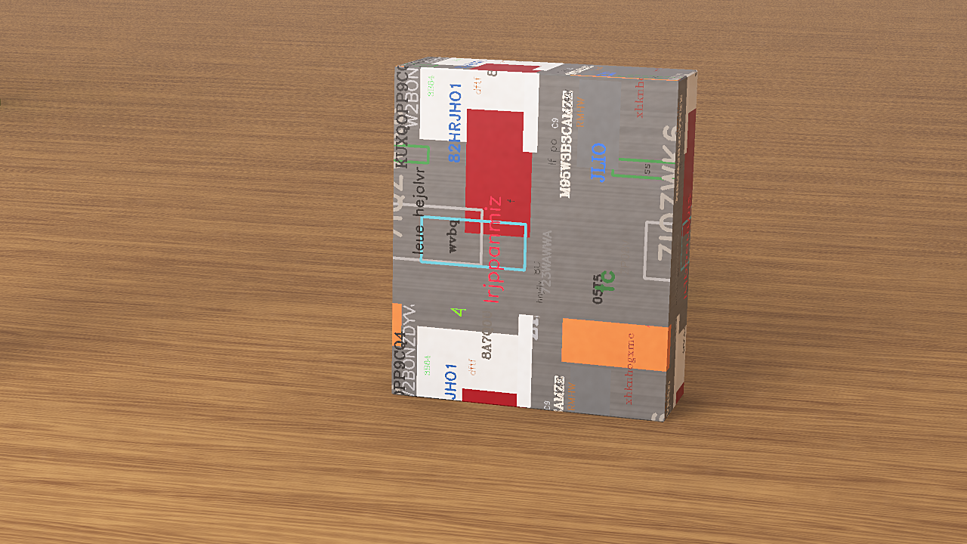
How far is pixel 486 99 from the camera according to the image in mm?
1036

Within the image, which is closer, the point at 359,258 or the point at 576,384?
the point at 576,384

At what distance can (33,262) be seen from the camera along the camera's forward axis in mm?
1427

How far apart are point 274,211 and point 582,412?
2.176ft

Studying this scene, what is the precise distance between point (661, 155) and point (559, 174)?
0.059 metres

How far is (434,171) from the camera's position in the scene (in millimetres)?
1053

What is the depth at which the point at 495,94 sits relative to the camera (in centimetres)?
103.4

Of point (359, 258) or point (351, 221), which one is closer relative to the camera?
point (359, 258)

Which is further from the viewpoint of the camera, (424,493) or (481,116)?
(481,116)

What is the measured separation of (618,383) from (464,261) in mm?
112

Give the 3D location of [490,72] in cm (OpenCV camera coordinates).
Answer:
(0.4, -11.2, 103.2)

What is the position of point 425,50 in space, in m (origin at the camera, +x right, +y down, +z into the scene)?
(-0.099, -0.379, 3.146)

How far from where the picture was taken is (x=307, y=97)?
2471 millimetres

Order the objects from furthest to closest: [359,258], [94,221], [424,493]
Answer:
[94,221], [359,258], [424,493]

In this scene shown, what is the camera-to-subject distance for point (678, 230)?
104.1 centimetres

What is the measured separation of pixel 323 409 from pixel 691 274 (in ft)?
1.506

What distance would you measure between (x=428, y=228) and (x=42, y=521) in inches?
11.72

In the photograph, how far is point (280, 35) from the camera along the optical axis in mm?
3356

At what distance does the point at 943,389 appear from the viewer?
1124 mm

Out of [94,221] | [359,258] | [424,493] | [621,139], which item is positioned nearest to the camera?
[424,493]

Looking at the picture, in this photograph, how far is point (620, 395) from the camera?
1049mm

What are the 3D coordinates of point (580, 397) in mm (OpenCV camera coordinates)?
(56, 72, 1056)

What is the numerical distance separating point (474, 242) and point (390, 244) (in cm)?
47.3
